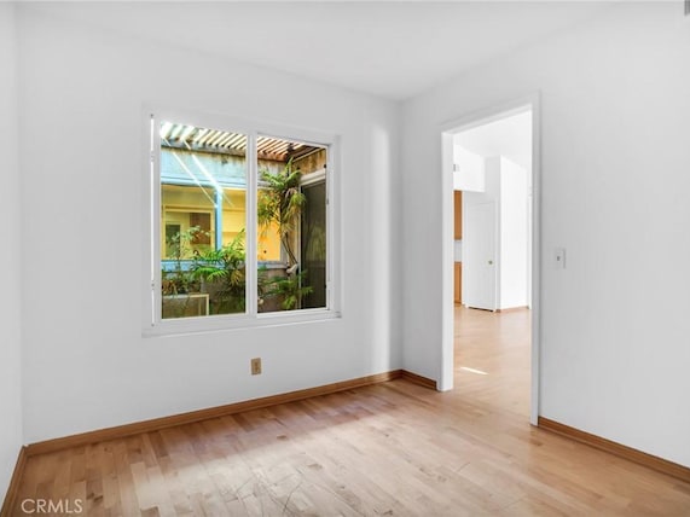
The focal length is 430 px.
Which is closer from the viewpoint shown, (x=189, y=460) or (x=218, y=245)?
(x=189, y=460)

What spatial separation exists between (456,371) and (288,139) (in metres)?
2.69

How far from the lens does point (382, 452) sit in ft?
8.37

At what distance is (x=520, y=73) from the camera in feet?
9.89

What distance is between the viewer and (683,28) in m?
2.19

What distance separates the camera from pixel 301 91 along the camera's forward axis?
3526mm

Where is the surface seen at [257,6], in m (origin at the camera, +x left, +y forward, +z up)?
(0.50, 2.51, 1.45)

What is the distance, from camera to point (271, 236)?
141 inches

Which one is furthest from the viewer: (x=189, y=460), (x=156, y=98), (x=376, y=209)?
(x=376, y=209)

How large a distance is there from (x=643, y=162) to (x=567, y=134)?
1.67ft

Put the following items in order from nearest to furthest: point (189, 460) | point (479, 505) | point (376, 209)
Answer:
1. point (479, 505)
2. point (189, 460)
3. point (376, 209)

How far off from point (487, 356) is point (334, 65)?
3.42 m

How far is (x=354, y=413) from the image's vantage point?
3.18m

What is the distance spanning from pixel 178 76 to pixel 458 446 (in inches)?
120

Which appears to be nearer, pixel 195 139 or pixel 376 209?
pixel 195 139

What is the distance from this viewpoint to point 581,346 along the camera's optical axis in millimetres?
2663

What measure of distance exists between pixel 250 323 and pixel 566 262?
7.47 ft

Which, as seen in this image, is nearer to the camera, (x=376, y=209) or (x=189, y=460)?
(x=189, y=460)

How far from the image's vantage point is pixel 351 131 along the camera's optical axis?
3.80 meters

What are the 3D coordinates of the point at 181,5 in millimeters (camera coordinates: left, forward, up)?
(937, 2513, 1456)

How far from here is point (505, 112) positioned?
10.3 ft

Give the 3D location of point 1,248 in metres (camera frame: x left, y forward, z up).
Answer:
(1.59, 2.04, 0.05)

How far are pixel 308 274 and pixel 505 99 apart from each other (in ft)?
6.80
